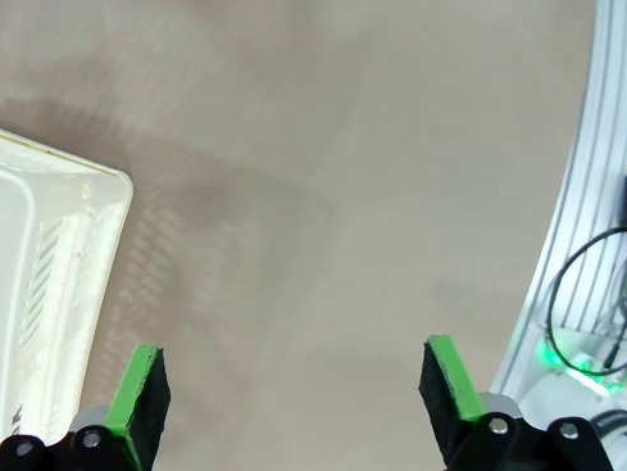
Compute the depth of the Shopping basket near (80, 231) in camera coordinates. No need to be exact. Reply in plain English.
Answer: The camera is separated from the Shopping basket near (80, 231) by 25 centimeters.
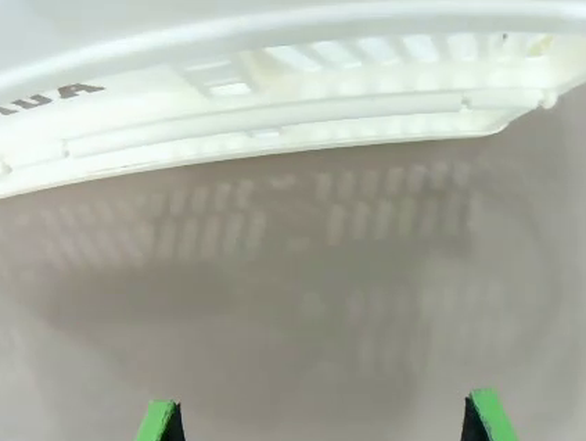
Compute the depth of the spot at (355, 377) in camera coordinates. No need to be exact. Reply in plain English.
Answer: The camera is separated from the spot at (355, 377) by 24 centimeters.
